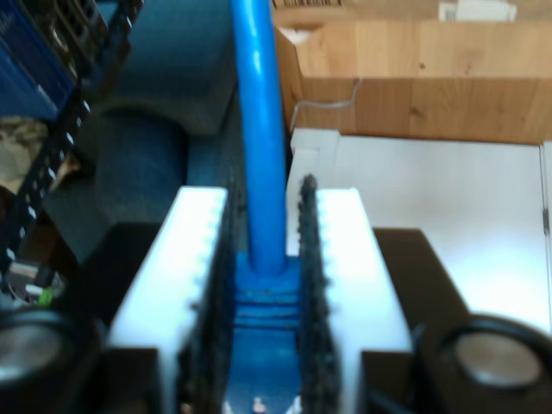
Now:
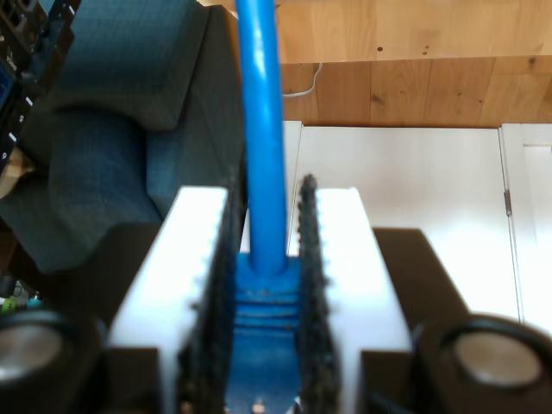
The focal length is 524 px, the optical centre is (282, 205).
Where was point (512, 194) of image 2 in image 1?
[549, 213]
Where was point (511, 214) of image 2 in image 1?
[549, 233]
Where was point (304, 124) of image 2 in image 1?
[341, 134]
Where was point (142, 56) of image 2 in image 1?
[189, 64]
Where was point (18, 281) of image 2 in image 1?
[56, 273]
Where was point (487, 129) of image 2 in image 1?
[528, 146]
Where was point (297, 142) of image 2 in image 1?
[333, 151]
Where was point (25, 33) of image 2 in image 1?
[87, 43]
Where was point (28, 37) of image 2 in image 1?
[90, 47]
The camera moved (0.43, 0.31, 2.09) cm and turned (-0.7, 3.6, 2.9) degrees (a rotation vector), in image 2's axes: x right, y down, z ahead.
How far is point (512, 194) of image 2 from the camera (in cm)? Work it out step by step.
Same point in image 1: (549, 213)
Lens distortion: small
With the camera's turn undone = (549, 213) rotated by (0.7, -3.6, -2.9) degrees = (509, 194)
Disparity in x = 509 − 512 = -3 px, too small to triangulate
Estimated depth ≈ 179.5 cm
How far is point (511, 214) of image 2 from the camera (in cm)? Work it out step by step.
Same point in image 1: (549, 233)
Lens distortion: small
With the camera's turn undone = (549, 233) rotated by (0.7, -3.6, -2.9) degrees = (510, 214)
Disparity in x = 510 − 511 = -1 px, too small to triangulate
Estimated depth ≈ 175.9 cm
